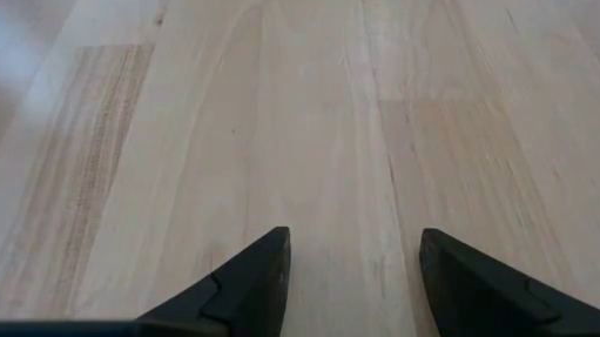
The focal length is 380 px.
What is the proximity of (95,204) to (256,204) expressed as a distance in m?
0.053

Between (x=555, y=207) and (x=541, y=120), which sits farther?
(x=541, y=120)

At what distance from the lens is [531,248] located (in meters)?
0.108

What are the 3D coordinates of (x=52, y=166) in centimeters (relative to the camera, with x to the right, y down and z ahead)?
(-8.7, -0.1, 13.9)

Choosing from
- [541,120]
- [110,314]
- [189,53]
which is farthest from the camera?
[189,53]

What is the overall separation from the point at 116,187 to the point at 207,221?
0.116ft

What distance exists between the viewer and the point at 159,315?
0.202 ft

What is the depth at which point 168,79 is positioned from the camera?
0.161 meters

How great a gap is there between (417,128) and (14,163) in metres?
0.144

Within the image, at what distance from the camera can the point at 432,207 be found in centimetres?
11.8

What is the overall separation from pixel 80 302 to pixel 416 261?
0.315ft

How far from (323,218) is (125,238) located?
0.061 m

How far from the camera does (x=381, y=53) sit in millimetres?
161

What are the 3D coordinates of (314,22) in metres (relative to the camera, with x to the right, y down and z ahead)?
(0.007, -0.066, 0.177)

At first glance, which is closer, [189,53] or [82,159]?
[82,159]

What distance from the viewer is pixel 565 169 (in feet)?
0.401

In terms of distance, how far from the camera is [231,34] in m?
0.175

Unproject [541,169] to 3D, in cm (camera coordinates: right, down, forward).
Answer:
(8.1, 0.0, 12.3)

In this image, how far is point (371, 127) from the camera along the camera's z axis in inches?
5.46

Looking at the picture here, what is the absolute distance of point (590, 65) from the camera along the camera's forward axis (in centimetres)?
14.9

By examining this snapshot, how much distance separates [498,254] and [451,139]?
0.044 metres

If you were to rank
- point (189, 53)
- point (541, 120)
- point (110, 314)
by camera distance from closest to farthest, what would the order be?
point (110, 314)
point (541, 120)
point (189, 53)

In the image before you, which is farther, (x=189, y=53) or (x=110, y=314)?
(x=189, y=53)
